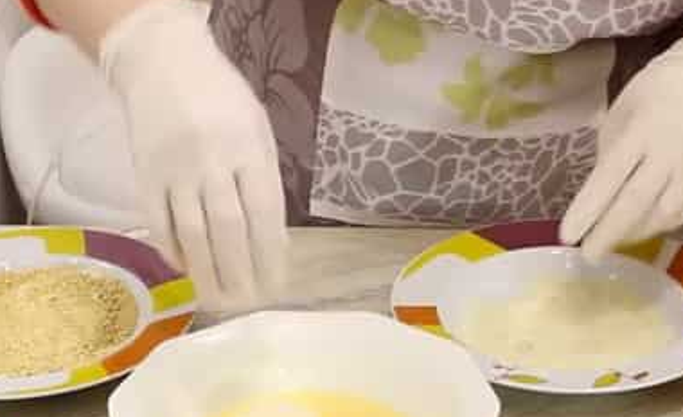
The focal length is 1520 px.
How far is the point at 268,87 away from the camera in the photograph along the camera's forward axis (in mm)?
1205

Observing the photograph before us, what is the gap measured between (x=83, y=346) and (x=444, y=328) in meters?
0.22

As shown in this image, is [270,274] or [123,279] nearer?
[270,274]

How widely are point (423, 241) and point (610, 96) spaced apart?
19cm

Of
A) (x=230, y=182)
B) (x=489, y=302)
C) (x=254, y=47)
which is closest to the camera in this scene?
(x=230, y=182)

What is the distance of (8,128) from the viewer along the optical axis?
149 cm

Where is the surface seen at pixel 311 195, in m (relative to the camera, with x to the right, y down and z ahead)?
(-0.02, -0.01, 1.19)

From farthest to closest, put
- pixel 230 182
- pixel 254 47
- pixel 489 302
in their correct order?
pixel 254 47 → pixel 489 302 → pixel 230 182

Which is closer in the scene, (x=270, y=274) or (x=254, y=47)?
(x=270, y=274)

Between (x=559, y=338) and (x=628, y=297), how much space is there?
0.23ft

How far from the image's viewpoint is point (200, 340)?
0.88 m

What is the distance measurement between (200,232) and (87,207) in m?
0.62

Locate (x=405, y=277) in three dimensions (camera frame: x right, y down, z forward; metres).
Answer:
(0.04, 0.05, 0.99)

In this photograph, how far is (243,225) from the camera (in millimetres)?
840

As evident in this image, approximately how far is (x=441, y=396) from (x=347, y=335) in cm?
8

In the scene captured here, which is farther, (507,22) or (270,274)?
(507,22)

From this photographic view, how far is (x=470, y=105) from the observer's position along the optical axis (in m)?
1.12

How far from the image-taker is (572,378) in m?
0.88

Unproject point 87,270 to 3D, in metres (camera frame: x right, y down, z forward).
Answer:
(-0.17, 0.04, 1.03)

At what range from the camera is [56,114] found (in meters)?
1.54

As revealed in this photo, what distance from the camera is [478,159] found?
114cm

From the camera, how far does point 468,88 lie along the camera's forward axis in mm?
1113

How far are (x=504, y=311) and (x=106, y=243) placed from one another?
279mm
